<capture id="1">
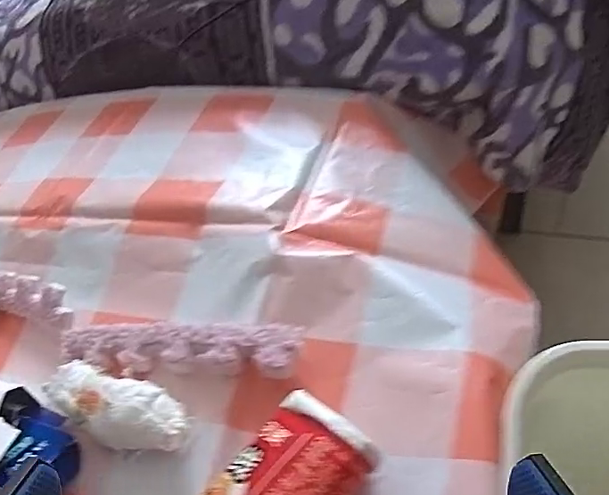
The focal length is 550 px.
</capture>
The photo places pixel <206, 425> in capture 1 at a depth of 262 mm.
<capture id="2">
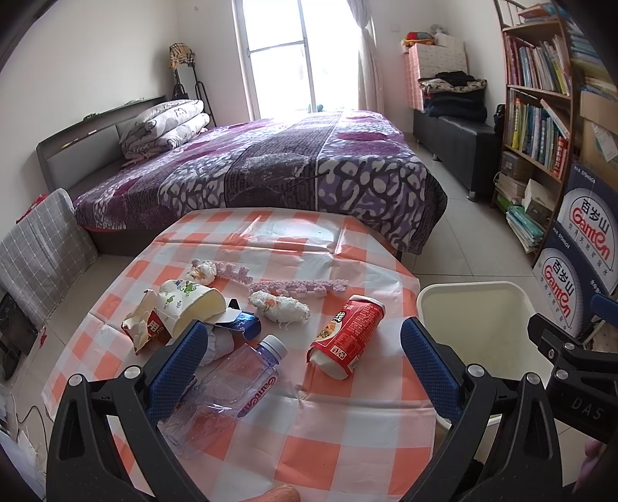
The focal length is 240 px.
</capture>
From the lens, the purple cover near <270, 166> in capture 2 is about 592 mm away.
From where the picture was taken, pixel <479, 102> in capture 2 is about 1108 mm away.
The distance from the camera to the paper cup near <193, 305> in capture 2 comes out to 251 mm.
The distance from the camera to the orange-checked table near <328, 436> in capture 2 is 189 mm.
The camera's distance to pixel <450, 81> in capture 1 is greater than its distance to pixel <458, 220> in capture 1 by 82 mm.
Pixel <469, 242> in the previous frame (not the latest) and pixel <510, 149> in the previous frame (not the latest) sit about 138 mm from each other.
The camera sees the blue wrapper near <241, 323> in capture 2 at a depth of 276 mm.
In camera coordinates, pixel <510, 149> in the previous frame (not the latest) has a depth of 423 mm.
